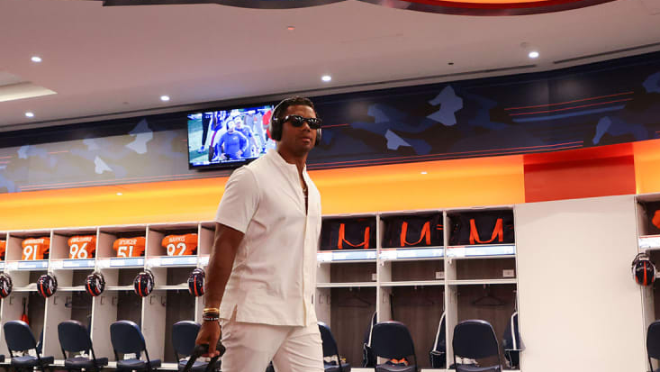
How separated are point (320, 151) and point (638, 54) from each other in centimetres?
342

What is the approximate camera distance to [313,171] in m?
7.61

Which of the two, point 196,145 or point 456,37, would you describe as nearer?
point 456,37

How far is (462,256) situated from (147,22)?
3.86 m

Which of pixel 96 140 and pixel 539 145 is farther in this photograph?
pixel 96 140

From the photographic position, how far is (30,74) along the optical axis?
7.35m

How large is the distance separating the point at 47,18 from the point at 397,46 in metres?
3.17

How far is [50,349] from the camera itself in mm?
8419

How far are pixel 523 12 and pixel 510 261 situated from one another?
2.77 m

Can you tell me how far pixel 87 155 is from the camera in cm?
887

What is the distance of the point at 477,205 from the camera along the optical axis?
7247 millimetres

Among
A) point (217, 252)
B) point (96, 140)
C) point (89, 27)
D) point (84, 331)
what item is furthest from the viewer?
point (96, 140)

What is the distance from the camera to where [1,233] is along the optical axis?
9.46 m

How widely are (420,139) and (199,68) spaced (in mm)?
2490

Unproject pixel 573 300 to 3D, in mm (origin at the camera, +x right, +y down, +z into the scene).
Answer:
(2397, 1133, 6507)

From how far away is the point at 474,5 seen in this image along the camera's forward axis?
5684 millimetres

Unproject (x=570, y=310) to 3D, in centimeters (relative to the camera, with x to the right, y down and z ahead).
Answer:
(237, 123, 650)

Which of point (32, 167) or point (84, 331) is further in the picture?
point (32, 167)

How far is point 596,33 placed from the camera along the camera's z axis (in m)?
6.24

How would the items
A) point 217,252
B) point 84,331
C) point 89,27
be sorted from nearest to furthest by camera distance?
point 217,252 < point 89,27 < point 84,331

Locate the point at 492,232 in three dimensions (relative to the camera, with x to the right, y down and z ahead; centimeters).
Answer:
(175, 51, 713)

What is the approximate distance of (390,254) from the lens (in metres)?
7.30

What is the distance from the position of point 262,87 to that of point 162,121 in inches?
62.2
